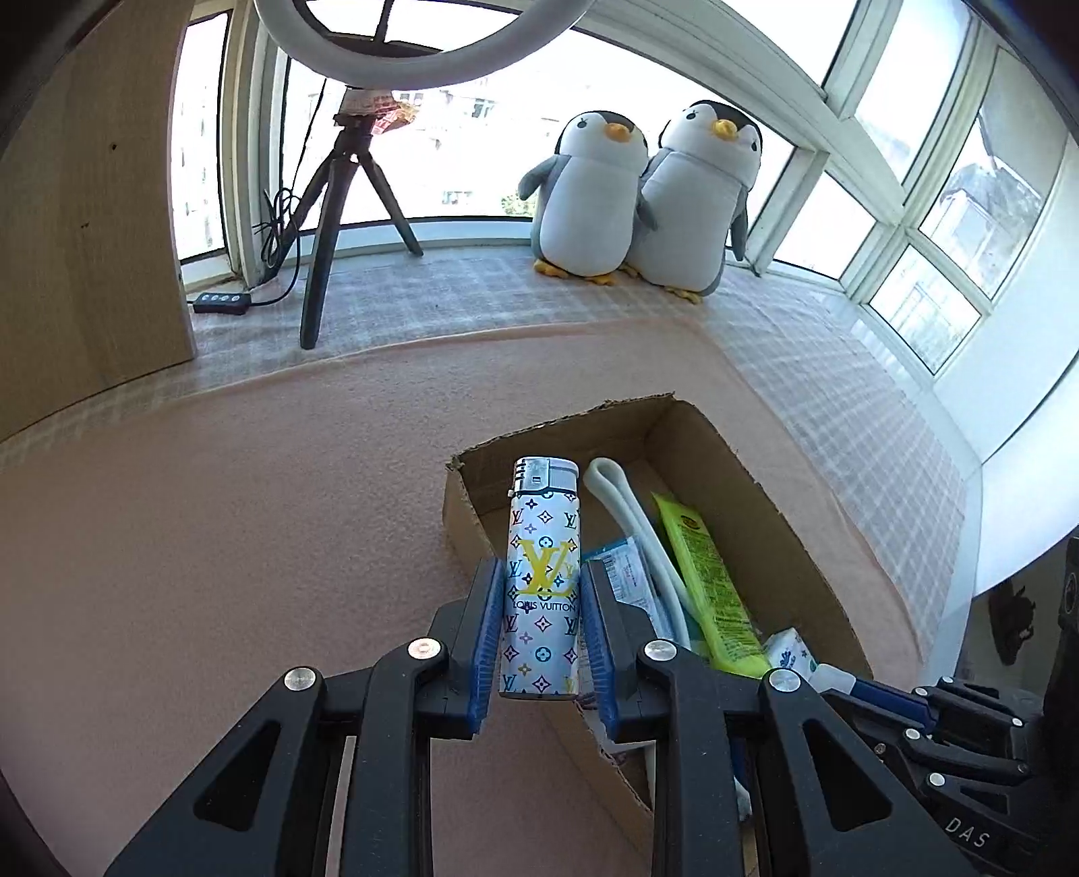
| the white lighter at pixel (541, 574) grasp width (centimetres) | 2.1 |
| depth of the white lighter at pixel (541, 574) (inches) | 4.6 |
